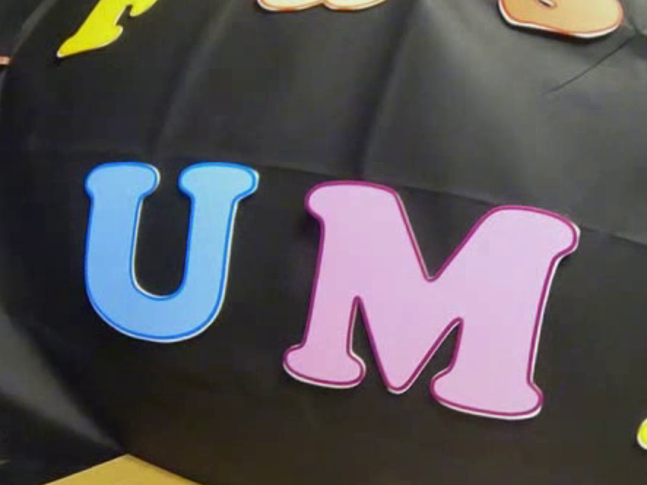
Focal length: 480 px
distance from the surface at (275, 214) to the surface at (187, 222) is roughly 0.149 metres
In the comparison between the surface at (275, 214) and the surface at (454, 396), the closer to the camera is the surface at (454, 396).
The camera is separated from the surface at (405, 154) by 0.616 metres.
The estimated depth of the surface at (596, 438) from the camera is 0.495 metres.
